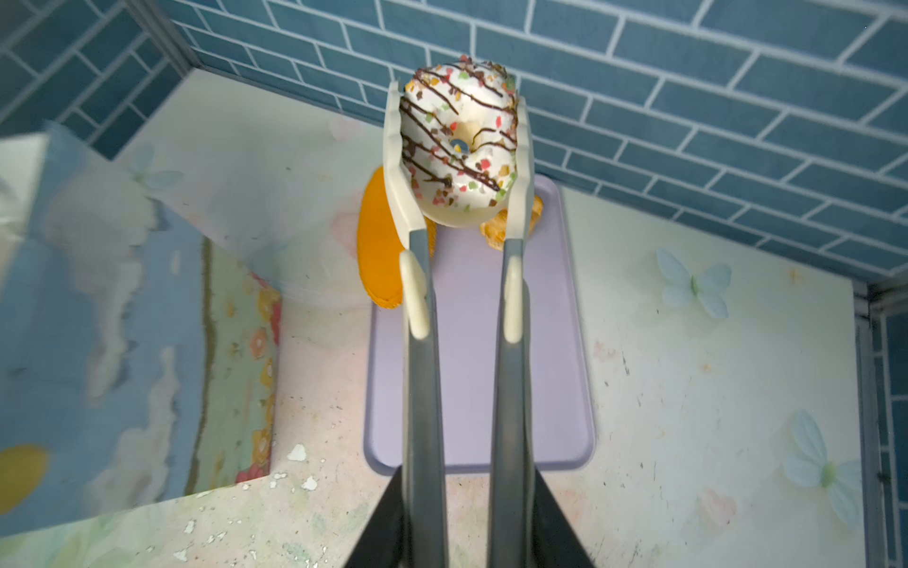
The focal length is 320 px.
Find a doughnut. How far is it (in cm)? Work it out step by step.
Pixel: (458, 101)
Edges: (457, 62), (463, 213)
Size in pixels = sqrt((463 - 457)**2 + (213 - 62)**2) = 151 px
Physical size ~ 6.5 cm
Depth = focal length * physical size / size in pixels = 320 * 6.5 / 151 = 13.8 cm
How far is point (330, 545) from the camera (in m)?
0.346
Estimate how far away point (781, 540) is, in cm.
35.3
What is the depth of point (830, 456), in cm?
37.7
